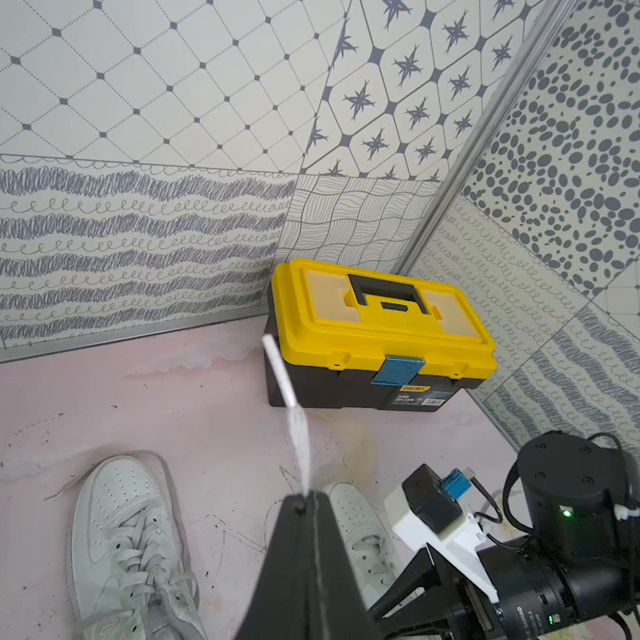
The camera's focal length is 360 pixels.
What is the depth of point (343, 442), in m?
0.575
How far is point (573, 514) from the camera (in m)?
0.237
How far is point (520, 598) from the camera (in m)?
0.261
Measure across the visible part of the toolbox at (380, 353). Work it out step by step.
Actual size ≈ 21.6 cm
Edge pixels: (379, 408), (383, 273)
Size in the image = √((383 - 379)² + (408 - 273)²) = 135 px
